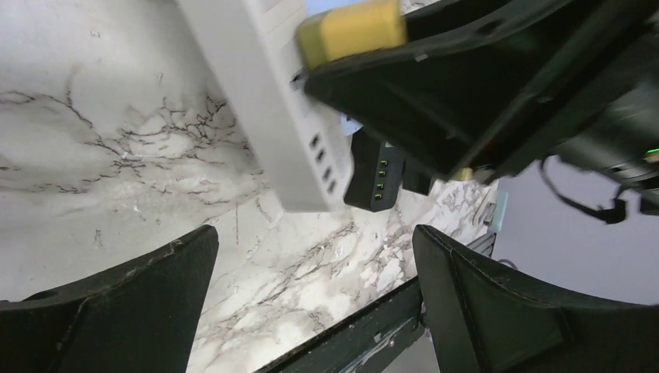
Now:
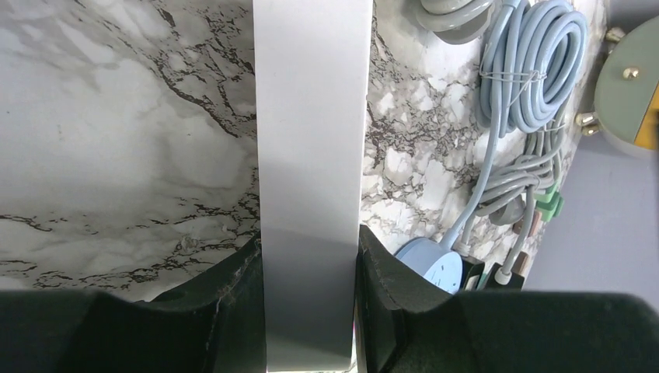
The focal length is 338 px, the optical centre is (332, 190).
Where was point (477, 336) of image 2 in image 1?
on the gripper
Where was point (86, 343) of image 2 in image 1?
on the gripper
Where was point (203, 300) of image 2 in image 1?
on the gripper
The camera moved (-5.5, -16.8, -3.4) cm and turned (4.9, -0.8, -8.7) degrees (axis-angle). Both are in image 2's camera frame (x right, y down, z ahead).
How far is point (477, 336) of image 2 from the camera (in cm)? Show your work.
In image 1: it moves with the camera, so can't triangulate
Estimated depth ≈ 3.5 cm
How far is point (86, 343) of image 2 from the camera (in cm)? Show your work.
In image 1: it moves with the camera, so can't triangulate
Estimated depth ≈ 3.3 cm
